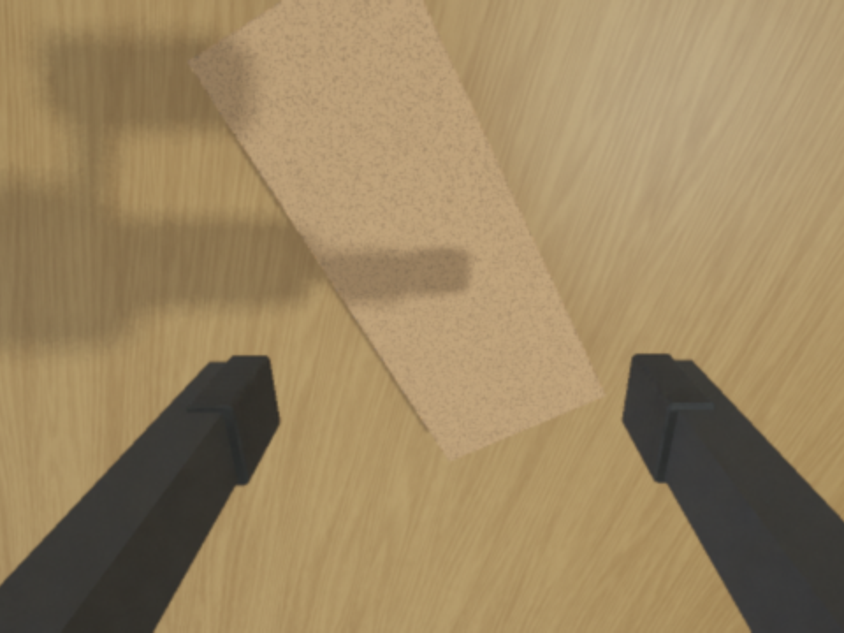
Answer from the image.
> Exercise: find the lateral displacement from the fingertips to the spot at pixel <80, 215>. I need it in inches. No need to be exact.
7 in to the left
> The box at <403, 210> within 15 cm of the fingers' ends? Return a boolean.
true
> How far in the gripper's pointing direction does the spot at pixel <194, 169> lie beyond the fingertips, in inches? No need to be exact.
5 in
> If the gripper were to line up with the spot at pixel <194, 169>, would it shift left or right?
left
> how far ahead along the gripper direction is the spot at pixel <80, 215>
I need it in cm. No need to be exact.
14 cm
